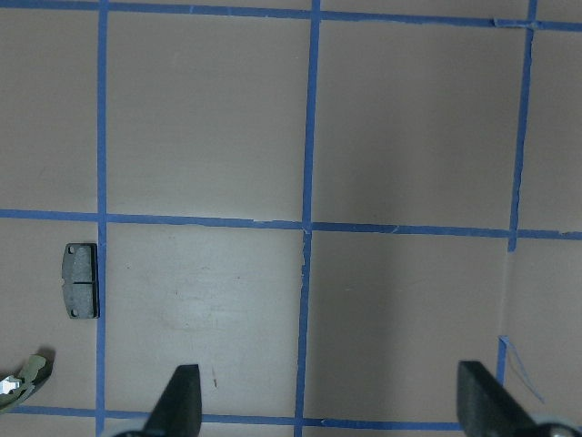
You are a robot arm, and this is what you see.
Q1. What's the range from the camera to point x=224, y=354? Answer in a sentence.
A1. The camera is separated from point x=224, y=354 by 50.7 centimeters.

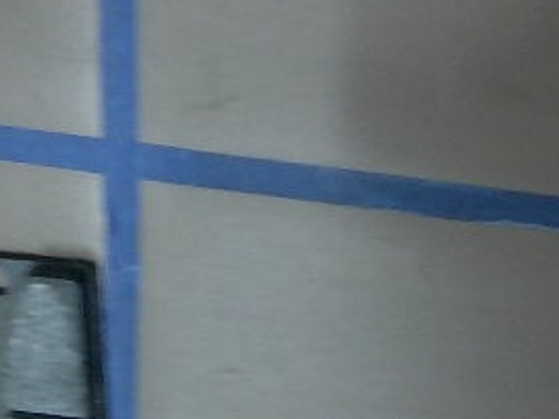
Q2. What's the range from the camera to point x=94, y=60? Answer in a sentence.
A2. The camera is separated from point x=94, y=60 by 23.5 centimeters.

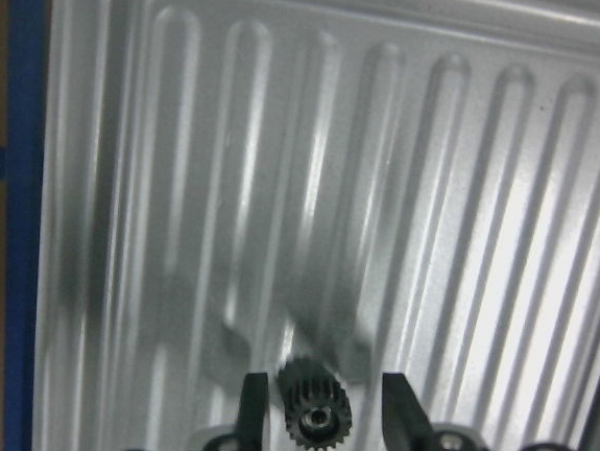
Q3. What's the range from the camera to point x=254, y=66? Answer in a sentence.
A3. The camera is separated from point x=254, y=66 by 13.9 centimeters.

